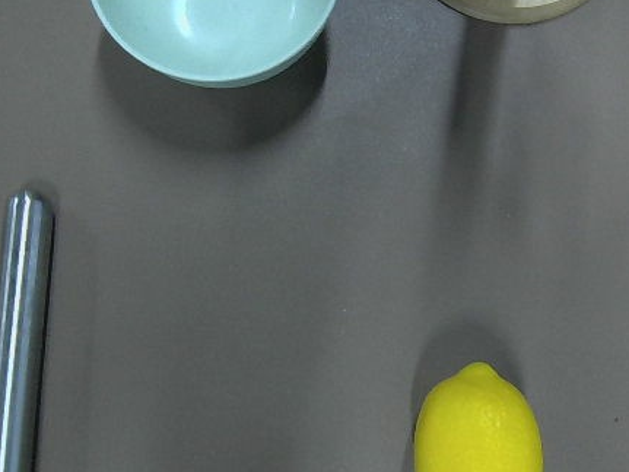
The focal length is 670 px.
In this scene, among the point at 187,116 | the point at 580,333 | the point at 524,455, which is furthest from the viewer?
the point at 187,116

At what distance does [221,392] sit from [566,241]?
216 millimetres

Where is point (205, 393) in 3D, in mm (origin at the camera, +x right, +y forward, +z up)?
(-61, 380, -88)

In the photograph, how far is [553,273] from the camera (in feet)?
1.25

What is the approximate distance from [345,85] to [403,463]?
220mm

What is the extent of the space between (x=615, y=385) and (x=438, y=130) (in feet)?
0.58

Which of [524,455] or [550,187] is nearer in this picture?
[524,455]

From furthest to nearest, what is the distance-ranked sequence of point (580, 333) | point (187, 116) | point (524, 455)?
point (187, 116) → point (580, 333) → point (524, 455)

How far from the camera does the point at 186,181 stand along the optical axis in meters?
0.40

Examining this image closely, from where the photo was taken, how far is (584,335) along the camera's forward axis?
377 millimetres

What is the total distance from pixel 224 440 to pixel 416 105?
0.22 meters

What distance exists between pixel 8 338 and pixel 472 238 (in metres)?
0.26

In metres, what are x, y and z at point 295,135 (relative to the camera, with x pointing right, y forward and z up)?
(-0.011, 0.399, 0.059)

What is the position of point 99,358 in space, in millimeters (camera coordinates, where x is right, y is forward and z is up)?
(-119, 385, -68)

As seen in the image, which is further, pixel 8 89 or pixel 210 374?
pixel 8 89

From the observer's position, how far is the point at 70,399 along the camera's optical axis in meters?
0.38

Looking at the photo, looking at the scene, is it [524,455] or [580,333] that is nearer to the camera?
[524,455]

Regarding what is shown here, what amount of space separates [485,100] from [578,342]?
0.15 meters

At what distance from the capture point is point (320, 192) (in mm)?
394

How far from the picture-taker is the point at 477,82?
0.40 m

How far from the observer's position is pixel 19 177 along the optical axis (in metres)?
0.40

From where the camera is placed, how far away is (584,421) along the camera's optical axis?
0.37 m

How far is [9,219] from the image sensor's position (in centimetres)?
37.8
